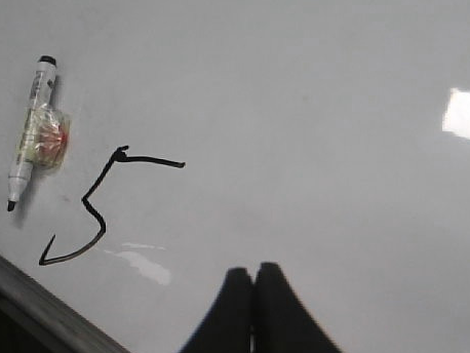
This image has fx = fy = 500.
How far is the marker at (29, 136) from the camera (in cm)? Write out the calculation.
True size ~ 12.8 cm
Edge pixels: (11, 210), (49, 57)
Size in the image = sqrt((49 - 11)**2 + (210 - 57)**2) = 158 px
Distance = focal length * true size / size in the image = 500 * 12.8 / 158 = 40.5 cm
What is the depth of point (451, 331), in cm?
27.5
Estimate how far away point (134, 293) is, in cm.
35.5
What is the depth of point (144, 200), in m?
0.372
